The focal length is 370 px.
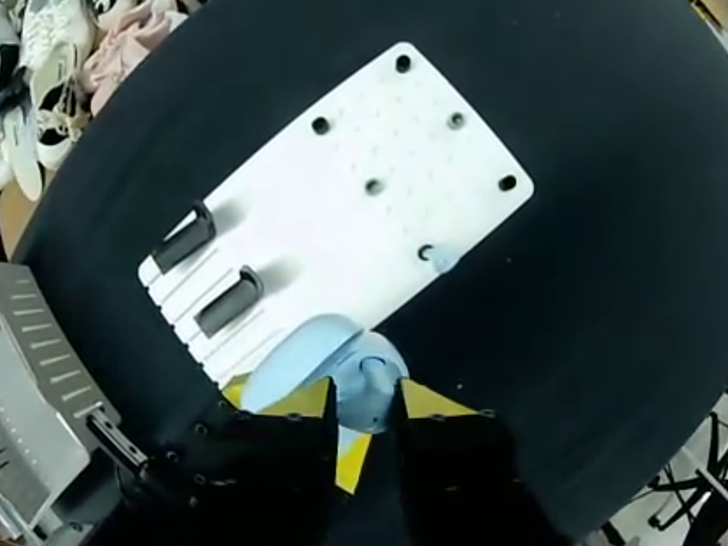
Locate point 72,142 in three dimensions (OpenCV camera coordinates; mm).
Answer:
(-548, -229, 499)

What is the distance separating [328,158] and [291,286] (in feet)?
0.324

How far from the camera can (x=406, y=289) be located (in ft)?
0.882

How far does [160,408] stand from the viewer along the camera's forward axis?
30.0 centimetres

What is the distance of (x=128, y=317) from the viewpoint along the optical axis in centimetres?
29.3

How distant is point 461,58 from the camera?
25.6 cm

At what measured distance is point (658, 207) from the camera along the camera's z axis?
258 millimetres

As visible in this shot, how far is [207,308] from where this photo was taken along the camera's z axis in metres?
0.251

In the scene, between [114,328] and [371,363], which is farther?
[114,328]

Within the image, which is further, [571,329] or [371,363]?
[571,329]

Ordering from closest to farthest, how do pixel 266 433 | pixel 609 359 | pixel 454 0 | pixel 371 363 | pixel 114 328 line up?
pixel 266 433, pixel 371 363, pixel 454 0, pixel 609 359, pixel 114 328

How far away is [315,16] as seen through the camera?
0.259 meters

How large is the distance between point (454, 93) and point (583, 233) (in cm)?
15.5

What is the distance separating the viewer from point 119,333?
11.65 inches

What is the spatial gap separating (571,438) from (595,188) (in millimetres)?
228

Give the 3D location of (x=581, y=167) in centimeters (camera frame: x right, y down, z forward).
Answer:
(18.1, -8.4, 25.9)

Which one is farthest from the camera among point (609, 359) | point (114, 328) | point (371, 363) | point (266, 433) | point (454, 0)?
point (114, 328)

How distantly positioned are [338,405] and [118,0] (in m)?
0.816

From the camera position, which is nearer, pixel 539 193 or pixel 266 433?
pixel 266 433

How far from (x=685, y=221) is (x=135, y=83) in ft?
1.823

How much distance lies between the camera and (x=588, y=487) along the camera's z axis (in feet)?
0.939

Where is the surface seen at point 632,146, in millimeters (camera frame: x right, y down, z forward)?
(243, -109, 254)

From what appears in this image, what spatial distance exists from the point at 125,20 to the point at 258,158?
20.39 inches
